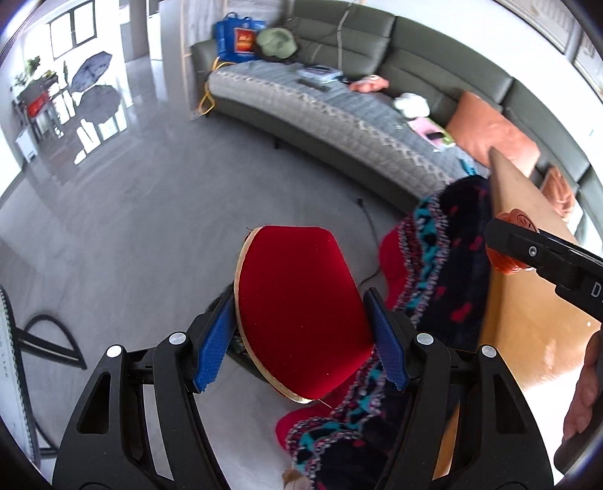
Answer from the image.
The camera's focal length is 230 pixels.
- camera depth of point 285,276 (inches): 4
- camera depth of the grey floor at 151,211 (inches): 38
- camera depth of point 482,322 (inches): 9
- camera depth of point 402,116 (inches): 36
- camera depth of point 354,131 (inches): 33
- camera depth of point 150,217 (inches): 37
